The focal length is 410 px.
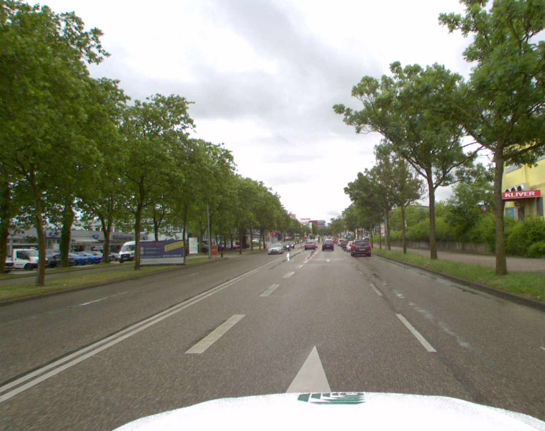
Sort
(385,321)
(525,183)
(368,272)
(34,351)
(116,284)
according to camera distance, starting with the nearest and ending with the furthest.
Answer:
(34,351) < (385,321) < (368,272) < (116,284) < (525,183)

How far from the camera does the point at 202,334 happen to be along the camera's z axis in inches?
273

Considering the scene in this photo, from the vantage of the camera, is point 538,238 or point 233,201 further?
point 233,201

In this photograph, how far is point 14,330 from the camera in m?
8.72

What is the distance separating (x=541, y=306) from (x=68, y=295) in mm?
15507

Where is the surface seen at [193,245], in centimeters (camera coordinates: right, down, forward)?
(-1108, 448, 6126)

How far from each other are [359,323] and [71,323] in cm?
599

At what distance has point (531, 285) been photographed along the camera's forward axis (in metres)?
9.70

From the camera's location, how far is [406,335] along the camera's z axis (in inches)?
244

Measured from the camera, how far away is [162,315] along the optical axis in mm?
8994

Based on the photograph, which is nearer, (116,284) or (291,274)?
(291,274)

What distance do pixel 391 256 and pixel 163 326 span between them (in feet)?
86.2

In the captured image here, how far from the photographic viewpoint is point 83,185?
2497 centimetres

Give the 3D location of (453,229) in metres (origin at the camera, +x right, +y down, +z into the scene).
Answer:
(16.26, 1.21, 34.31)

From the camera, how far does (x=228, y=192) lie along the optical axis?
40.1 meters

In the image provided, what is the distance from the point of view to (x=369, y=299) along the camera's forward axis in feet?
33.2

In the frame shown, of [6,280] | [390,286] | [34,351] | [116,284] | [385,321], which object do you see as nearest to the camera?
[34,351]

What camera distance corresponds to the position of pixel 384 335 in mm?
6175

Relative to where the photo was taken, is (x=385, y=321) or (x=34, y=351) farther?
(x=385, y=321)

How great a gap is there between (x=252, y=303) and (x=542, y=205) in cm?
3965

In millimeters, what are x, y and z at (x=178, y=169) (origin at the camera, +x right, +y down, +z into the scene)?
(-6223, -3030, 29320)

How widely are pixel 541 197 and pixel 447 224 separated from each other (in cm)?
1090

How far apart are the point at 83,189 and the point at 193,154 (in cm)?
1005
